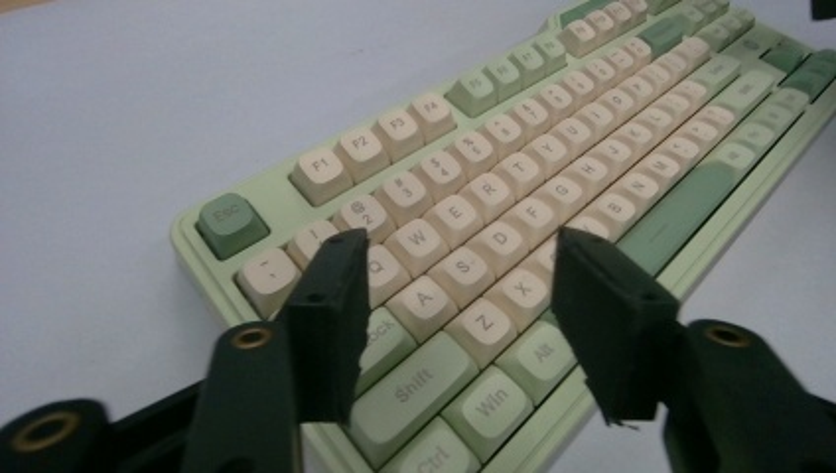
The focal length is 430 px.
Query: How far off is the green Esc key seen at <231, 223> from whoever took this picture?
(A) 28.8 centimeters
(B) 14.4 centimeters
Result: B
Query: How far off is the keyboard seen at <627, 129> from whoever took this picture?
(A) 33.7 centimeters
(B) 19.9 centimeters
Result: B
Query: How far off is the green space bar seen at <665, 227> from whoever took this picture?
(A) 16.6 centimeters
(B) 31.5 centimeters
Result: A
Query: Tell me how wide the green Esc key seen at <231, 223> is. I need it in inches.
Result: 0.8 inches
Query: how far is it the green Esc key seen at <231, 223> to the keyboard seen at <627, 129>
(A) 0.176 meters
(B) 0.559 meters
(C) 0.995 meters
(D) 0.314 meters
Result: A
